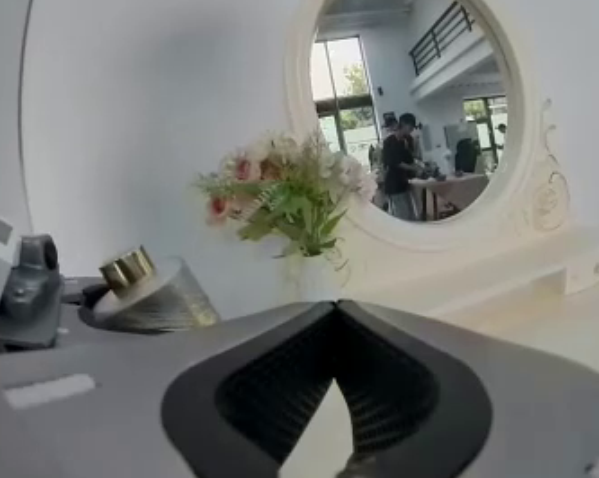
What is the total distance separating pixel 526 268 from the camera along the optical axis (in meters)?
0.423

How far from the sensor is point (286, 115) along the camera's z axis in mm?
464

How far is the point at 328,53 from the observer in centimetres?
43.9

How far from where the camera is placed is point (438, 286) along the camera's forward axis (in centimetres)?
48.1

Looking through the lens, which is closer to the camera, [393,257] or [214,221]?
[214,221]

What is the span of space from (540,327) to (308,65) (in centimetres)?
63.9

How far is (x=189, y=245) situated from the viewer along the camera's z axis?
0.553m

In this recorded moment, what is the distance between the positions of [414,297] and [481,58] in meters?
0.542

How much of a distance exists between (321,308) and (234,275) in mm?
482

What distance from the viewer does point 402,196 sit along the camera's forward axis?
0.514 metres

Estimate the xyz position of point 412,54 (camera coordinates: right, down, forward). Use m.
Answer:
(0.234, -0.377, 0.445)

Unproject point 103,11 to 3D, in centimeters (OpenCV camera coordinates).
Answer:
(-48.6, -48.6, 42.7)

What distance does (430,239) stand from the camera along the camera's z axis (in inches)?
19.50

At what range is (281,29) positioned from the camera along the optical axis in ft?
1.424

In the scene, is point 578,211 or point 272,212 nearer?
point 272,212

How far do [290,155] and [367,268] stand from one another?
285 millimetres

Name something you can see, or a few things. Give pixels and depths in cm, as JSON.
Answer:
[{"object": "small container", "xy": [146, 286], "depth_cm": 15.7}]

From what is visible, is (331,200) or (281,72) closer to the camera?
(331,200)
